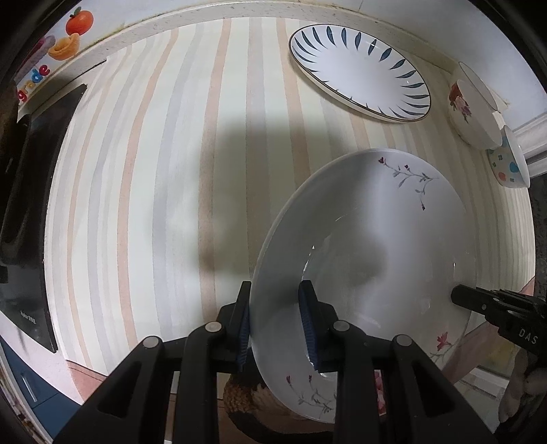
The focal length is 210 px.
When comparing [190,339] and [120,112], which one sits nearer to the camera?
[190,339]

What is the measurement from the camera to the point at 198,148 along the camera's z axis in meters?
0.185

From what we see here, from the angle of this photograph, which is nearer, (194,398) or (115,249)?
(194,398)

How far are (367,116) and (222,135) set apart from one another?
0.164 meters

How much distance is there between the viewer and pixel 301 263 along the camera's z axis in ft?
0.431

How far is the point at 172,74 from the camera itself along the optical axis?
0.651 feet

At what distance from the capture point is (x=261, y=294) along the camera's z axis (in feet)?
0.333

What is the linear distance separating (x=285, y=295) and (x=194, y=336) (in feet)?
0.211

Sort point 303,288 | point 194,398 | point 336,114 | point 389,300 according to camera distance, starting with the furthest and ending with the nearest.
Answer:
point 336,114
point 389,300
point 303,288
point 194,398

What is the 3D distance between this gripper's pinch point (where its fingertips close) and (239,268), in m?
0.051

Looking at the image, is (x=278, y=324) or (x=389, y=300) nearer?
(x=278, y=324)

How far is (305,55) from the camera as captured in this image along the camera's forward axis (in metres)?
0.202

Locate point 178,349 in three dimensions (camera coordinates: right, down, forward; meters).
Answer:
(-0.037, 0.046, 0.066)

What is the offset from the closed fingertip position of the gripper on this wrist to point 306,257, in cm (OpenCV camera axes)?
(2.1, -1.8, 0.3)

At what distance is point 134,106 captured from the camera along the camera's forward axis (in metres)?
0.190

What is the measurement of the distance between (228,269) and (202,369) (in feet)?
0.398

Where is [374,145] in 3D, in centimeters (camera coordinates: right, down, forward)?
(11.0, -9.3, 19.7)

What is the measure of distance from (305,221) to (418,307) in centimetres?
13.9

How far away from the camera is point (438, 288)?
0.464 ft

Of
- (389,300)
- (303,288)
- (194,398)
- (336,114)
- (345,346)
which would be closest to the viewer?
(194,398)

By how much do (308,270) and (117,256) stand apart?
18.4cm

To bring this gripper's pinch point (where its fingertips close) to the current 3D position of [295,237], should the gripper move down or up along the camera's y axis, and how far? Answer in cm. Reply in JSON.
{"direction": "up", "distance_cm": 3.1}

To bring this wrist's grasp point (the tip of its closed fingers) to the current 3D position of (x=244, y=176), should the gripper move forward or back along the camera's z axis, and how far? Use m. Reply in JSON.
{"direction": "forward", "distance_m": 0.052}

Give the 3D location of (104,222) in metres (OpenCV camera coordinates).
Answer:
(-0.183, -0.009, 0.171)

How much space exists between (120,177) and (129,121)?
0.262ft

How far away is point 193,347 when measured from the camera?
6.2cm

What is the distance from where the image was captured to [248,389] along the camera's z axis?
0.499 feet
